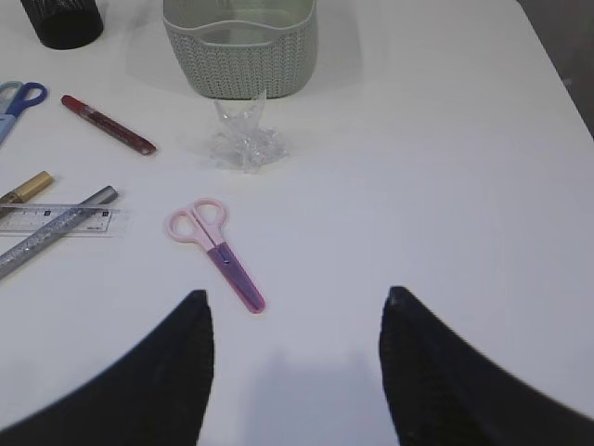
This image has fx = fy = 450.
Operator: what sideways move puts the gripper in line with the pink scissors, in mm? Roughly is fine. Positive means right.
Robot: -62
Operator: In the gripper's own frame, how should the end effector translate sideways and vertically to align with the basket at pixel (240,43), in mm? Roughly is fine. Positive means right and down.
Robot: -44, -34
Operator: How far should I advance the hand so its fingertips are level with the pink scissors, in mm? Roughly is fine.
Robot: 237
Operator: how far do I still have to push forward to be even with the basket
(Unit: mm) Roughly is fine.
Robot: 364
